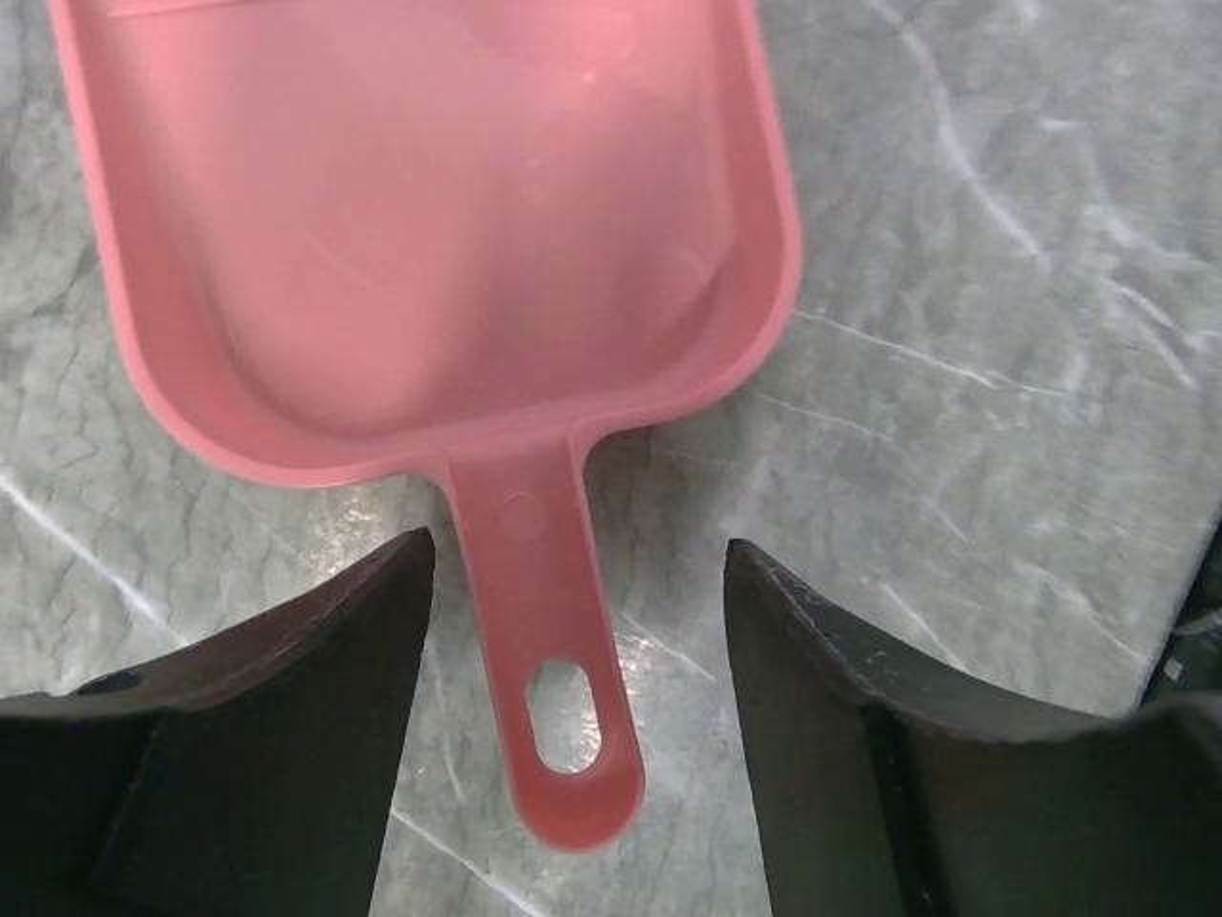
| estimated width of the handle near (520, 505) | 2.5 cm. |
